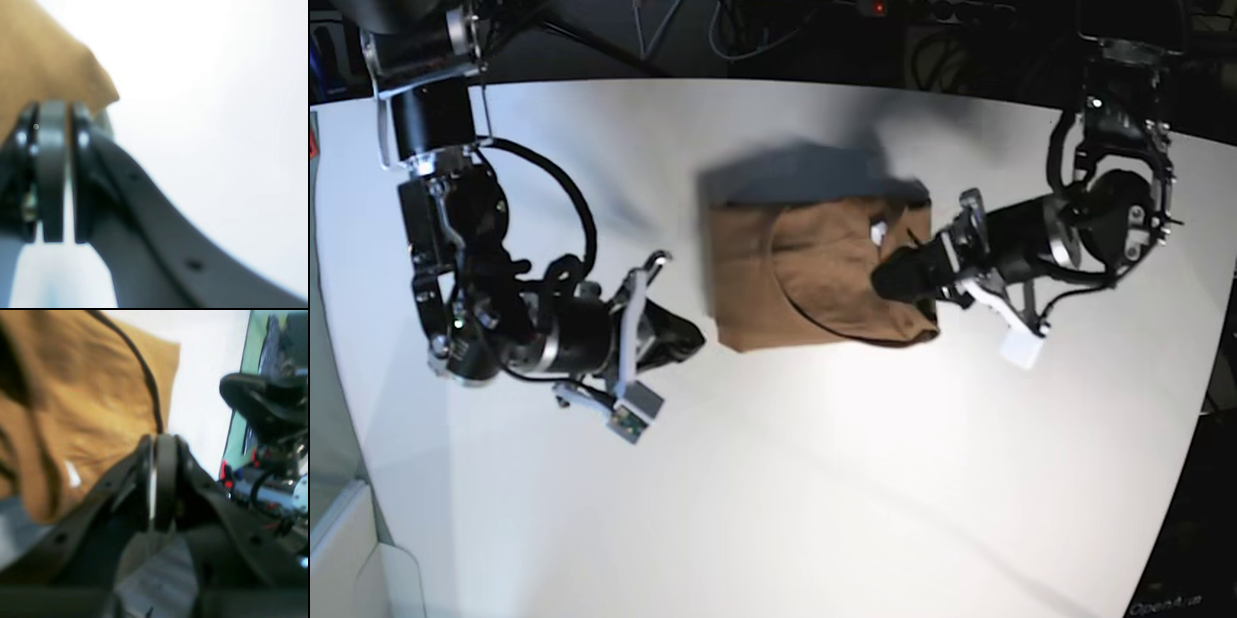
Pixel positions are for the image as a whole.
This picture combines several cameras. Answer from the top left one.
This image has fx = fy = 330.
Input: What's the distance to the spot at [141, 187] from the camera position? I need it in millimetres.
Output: The camera is 82 millimetres from the spot at [141, 187].
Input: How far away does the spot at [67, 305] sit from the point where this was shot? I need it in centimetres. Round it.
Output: 20 centimetres or so.
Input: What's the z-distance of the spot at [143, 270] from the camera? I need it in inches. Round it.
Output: Estimated at 3 inches.
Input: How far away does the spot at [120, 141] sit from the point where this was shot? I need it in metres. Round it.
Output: About 0.21 metres.
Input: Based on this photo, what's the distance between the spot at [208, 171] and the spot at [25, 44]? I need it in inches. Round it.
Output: It comes to 5 inches.
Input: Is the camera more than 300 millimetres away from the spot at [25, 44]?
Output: No
